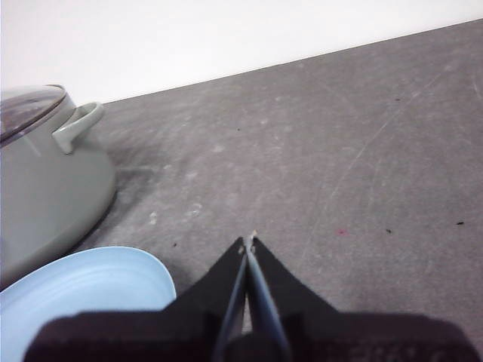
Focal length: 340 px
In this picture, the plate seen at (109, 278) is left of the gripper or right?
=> I'd say left.
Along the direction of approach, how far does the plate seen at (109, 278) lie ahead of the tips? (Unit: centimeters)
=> Approx. 13.9 centimeters.
